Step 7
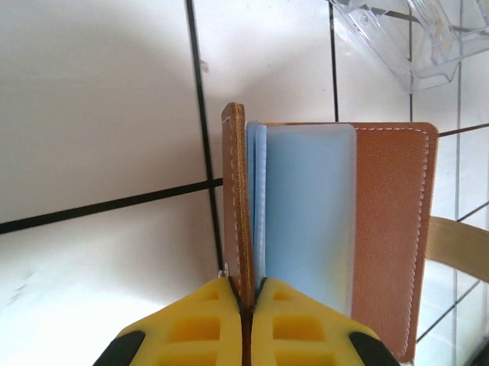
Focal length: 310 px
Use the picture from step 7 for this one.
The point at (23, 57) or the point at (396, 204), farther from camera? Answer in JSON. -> {"result": "point at (396, 204)"}
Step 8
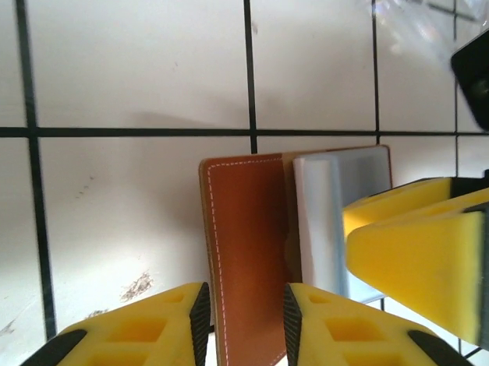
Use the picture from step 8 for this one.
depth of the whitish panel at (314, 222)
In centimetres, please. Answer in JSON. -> {"result_cm": 15.1}
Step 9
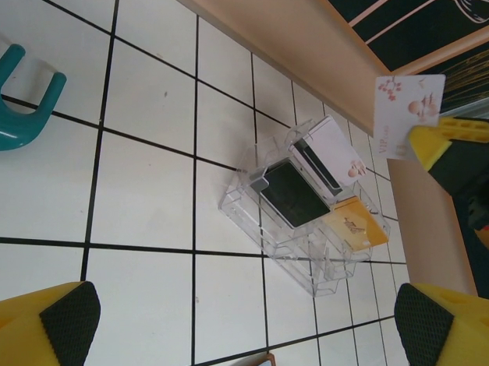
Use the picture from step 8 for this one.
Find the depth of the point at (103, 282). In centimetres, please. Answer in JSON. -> {"result_cm": 13.2}
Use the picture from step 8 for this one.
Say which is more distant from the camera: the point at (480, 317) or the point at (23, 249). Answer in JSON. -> {"result": "point at (23, 249)"}
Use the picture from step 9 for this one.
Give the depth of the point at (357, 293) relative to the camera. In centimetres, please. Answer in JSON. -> {"result_cm": 50.6}
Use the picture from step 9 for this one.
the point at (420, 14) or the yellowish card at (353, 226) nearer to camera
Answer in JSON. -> {"result": "yellowish card at (353, 226)"}
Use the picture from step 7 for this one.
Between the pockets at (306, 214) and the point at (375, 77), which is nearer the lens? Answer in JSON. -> {"result": "pockets at (306, 214)"}
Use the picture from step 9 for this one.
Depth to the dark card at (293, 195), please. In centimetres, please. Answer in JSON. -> {"result_cm": 34.2}
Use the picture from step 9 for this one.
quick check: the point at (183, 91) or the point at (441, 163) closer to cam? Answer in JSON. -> {"result": "point at (441, 163)"}
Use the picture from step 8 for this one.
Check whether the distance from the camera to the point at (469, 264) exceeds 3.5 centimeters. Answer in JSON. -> {"result": true}
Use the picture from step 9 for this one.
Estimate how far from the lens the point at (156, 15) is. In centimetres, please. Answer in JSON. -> {"result_cm": 34.1}
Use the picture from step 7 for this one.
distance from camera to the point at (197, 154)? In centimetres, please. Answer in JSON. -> {"result_cm": 14.7}
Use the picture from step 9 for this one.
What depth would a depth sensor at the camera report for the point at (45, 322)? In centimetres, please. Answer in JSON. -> {"result_cm": 7.1}
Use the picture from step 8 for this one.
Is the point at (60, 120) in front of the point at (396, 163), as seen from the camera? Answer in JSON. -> {"result": true}
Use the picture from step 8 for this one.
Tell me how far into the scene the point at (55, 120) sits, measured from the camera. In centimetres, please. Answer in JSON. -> {"result_cm": 12.2}
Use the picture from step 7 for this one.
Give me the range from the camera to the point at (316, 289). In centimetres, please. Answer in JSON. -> {"result_cm": 11.2}
